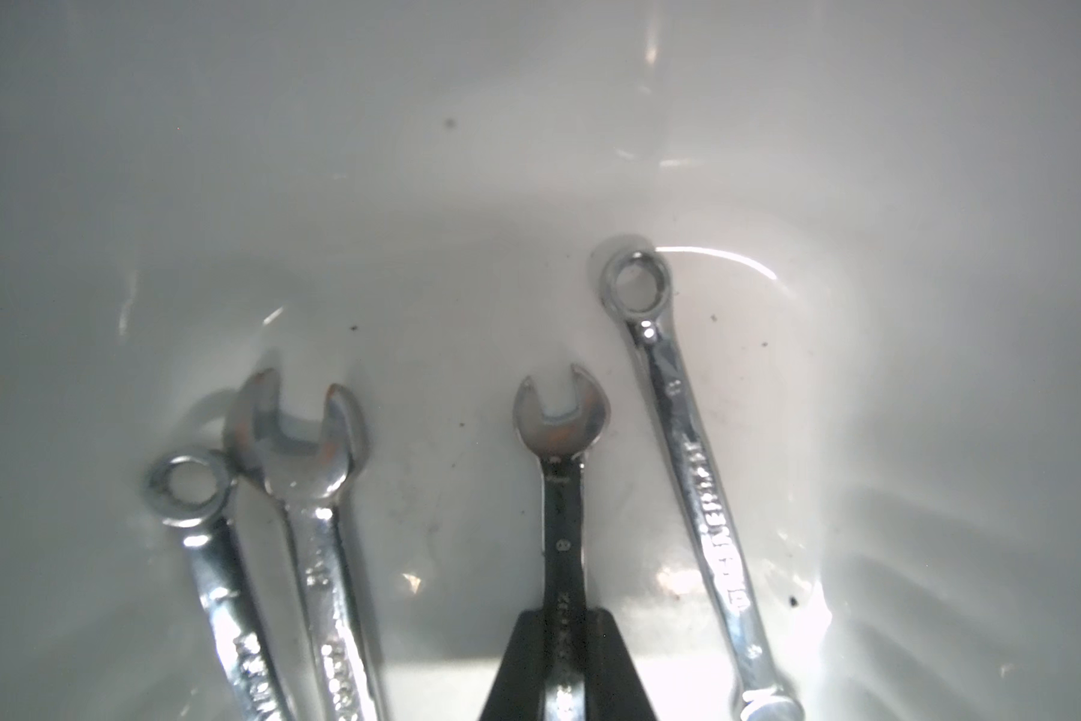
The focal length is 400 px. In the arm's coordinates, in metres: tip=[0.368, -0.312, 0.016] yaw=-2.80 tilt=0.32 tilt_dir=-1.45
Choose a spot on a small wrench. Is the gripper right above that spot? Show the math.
Small wrench: pixel (302, 471)
Spot straight below the gripper: (564, 613)
Gap right in the picture ≈ -0.054 m
Gap up in the picture ≈ 0.035 m
Picture right, in the arm's axes = (cos(yaw), sin(yaw)) = (cos(-2.80), sin(-2.80)) = (-0.942, -0.335)
Picture up, in the arm's axes = (-sin(yaw), cos(yaw)) = (0.335, -0.942)
Move = gap right × picture right + gap up × picture up = -0.054 × (-0.942, -0.335) + 0.035 × (0.335, -0.942) = (0.063, -0.015) m
Goal = tip + move = (0.368, -0.312) + (0.063, -0.015) = (0.431, -0.327) m
Distance to move = √(0.063² + (-0.015)²) = 0.065 m
Lined up (within 0.02 m)? 0.065 ≥ 0.02, so no
